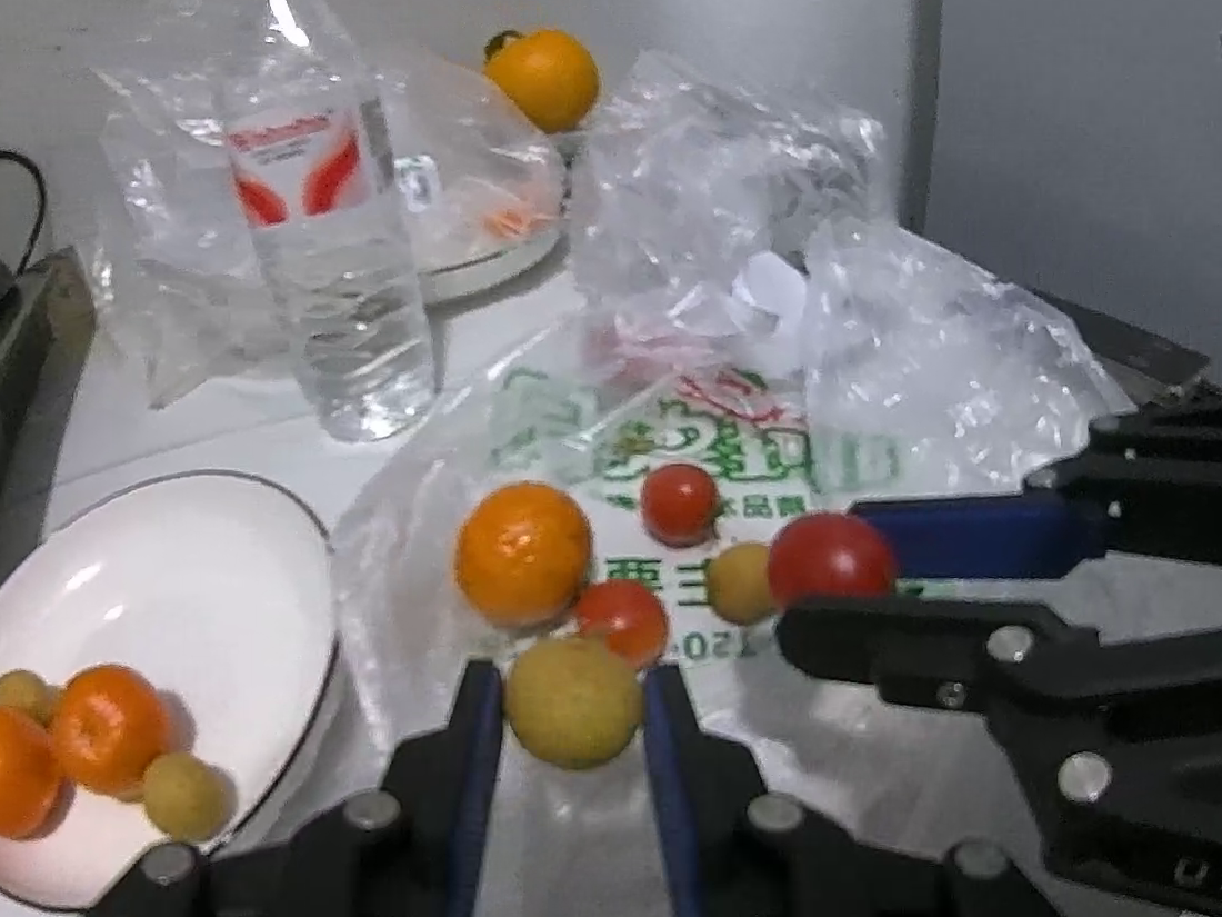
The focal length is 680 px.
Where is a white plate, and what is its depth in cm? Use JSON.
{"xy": [198, 581], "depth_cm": 23.6}
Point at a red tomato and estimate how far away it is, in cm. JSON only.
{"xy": [822, 551], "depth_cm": 12.8}
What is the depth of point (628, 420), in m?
0.281
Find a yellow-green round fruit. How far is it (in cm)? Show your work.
Position in the image: (574, 701)
Opposite edges: (573, 637), (573, 768)
Span in the image = 768 − 637 = 131 px
Actual span ≈ 2.3 cm
Distance from the camera = focal length × actual span / span in the image = 680 × 2.3 / 131 = 11.9 cm
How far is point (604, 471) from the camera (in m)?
0.273
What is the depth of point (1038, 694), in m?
0.076
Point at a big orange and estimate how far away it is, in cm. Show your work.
Position in the image: (526, 536)
Opposite edges: (479, 613), (567, 495)
Span in the image = √((567 − 479)² + (613 − 495)²) = 147 px
Actual span ≈ 4.4 cm
Distance from the camera = focal length × actual span / span in the image = 680 × 4.4 / 147 = 20.4 cm
